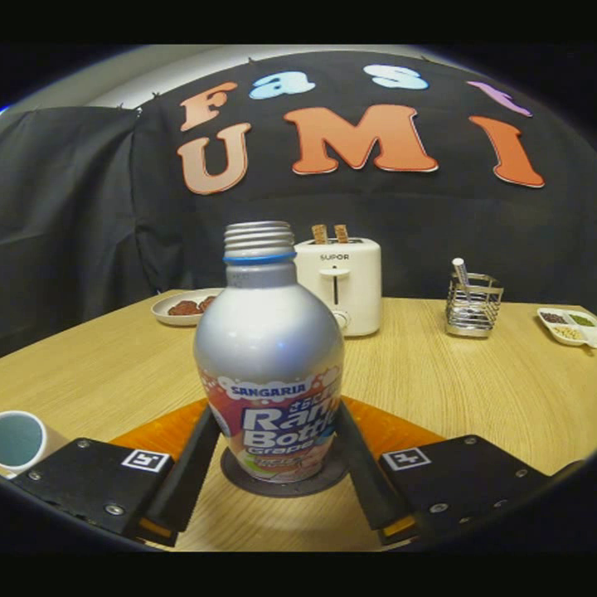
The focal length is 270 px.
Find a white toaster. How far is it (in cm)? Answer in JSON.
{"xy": [337, 266], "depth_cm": 38.8}
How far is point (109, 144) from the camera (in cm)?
65.9
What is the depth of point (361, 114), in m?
0.477
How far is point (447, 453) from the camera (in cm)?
6.7
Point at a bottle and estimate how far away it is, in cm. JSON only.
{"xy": [267, 349], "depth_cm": 9.1}
